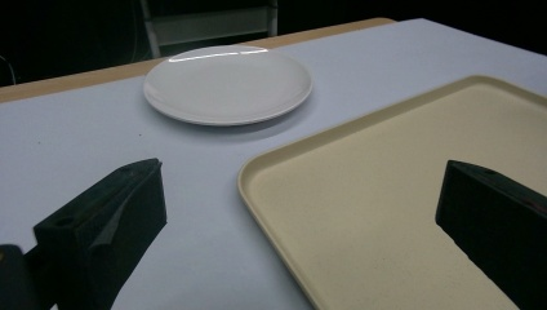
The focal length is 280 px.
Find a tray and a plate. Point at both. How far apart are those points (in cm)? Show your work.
Tray: pixel (341, 190), depth ≈ 23.0 cm
Plate: pixel (228, 85), depth ≈ 35.0 cm
Difference across the image ≈ 16.0 cm
Depth difference = 35.0 - 23.0 = 12.0 cm
Distance = √(difference across the image² + depth difference²) = √(16.0² + 12.0²) = 20.0 cm
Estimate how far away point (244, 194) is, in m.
0.213
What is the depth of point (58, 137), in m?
0.268
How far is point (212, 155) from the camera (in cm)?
25.8
